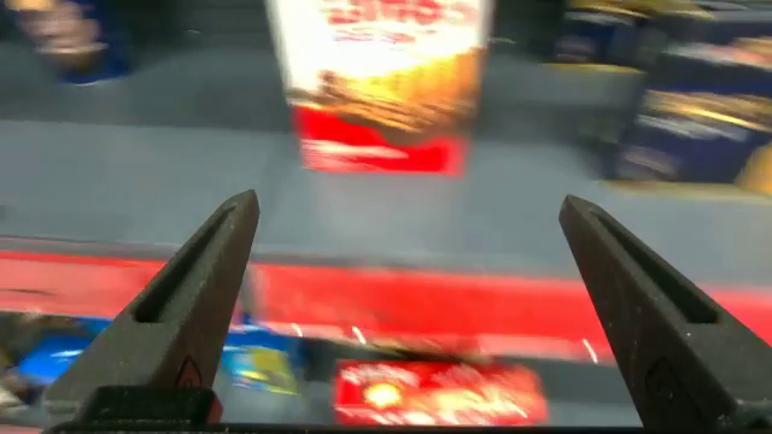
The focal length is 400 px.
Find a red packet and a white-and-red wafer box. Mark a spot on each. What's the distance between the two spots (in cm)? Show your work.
Red packet: pixel (440, 392), depth ≈ 46.1 cm
White-and-red wafer box: pixel (380, 78), depth ≈ 22.4 cm
Difference across the image ≈ 29.4 cm
Depth difference = 46.1 - 22.4 = 23.7 cm
Straight-line distance = √(difference across the image² + depth difference²) = √(29.4² + 23.7²) = 37.8 cm
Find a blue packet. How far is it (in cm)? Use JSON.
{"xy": [261, 361], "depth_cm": 50.8}
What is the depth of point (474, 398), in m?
0.456
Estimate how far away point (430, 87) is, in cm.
22.8
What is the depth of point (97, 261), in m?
0.233
